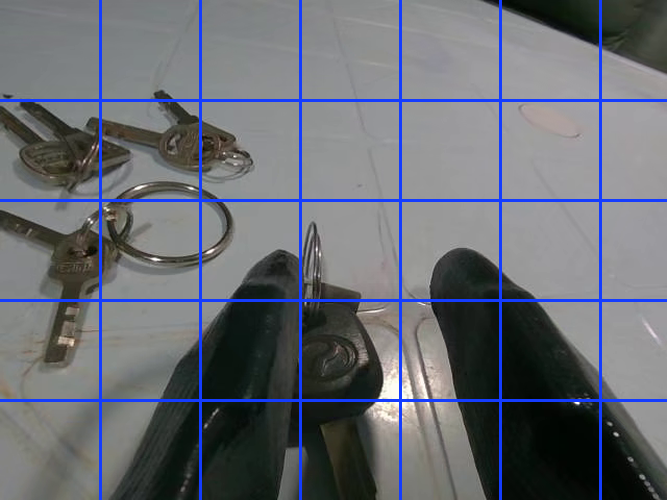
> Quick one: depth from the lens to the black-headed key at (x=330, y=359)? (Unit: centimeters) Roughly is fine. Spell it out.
eleven centimetres
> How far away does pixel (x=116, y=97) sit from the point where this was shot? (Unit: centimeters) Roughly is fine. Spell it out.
twenty centimetres
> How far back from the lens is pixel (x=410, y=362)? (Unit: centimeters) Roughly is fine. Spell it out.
thirteen centimetres
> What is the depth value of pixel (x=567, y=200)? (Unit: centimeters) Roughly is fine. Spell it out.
twenty-three centimetres
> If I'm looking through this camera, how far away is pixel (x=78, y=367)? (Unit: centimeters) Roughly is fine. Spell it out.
eleven centimetres
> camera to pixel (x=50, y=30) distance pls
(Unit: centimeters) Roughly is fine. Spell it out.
twenty-three centimetres
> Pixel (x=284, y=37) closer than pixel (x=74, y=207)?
no
